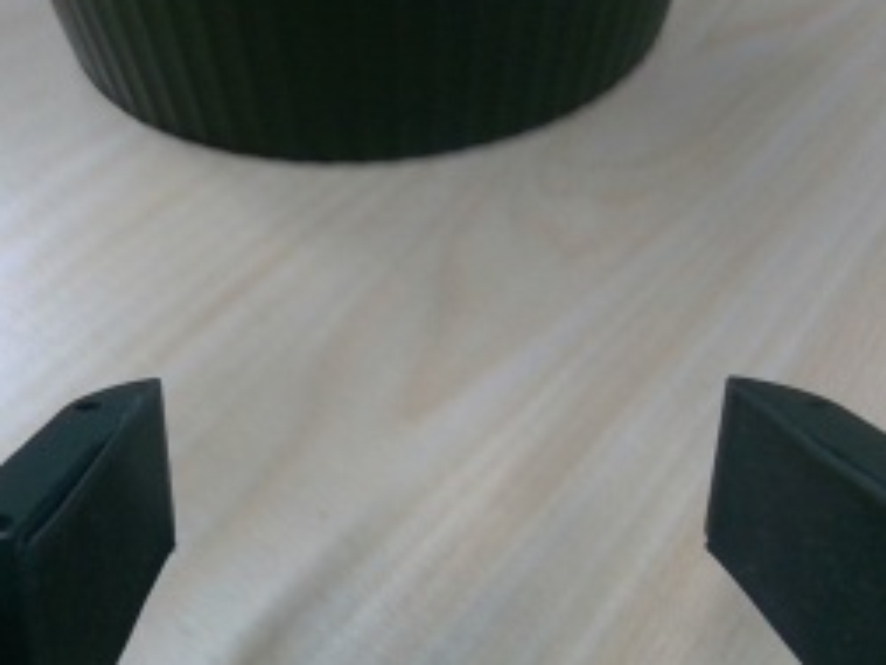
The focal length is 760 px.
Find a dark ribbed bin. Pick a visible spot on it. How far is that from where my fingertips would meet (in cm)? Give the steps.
Where the fingertips would meet: at (449, 425), depth: about 11.4 cm
Dark ribbed bin: at (327, 57), depth: about 17.4 cm
Ahead = object depth - fingertip depth = 17.4 - 11.4 = 6.0 cm
Right of the fingertips: about -2.3 cm
Down from the fingertips: about -8.1 cm
Straight-line distance = sqrt(ahead^2 + right^2 + down^2) = sqrt(6.0^2 + (-2.3)^2 + (-8.1)^2) = 10.3 cm
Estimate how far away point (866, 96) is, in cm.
21.1
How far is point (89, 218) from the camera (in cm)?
19.1
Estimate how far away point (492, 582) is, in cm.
13.2
